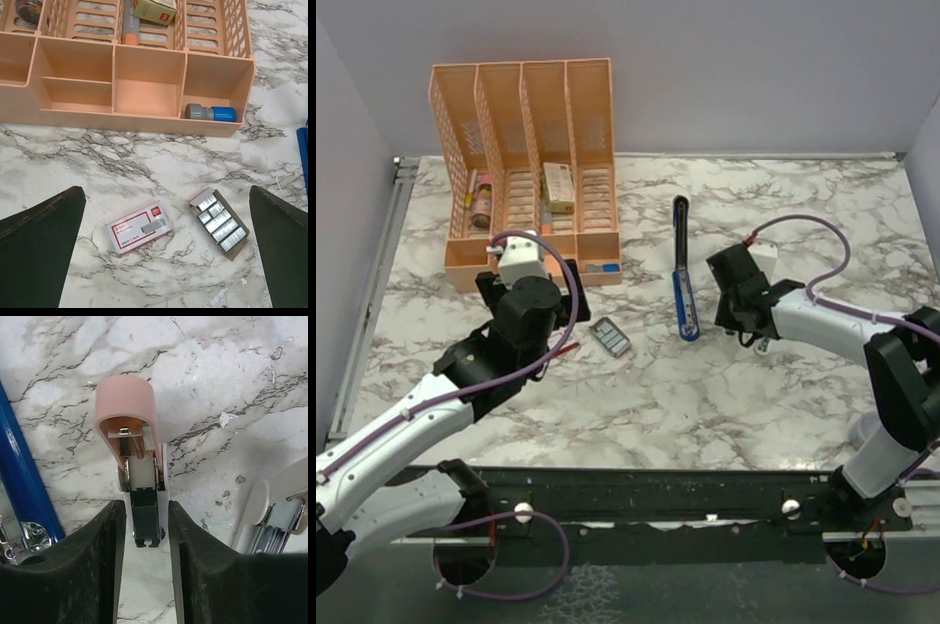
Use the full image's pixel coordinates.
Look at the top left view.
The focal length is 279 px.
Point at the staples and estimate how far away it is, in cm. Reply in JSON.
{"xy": [219, 222], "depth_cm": 33.8}
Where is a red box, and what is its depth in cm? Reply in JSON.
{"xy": [139, 226], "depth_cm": 31.4}
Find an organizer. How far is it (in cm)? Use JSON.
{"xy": [97, 119], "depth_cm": 33.8}
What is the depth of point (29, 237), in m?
0.093
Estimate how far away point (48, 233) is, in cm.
10.7
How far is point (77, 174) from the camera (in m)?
0.337
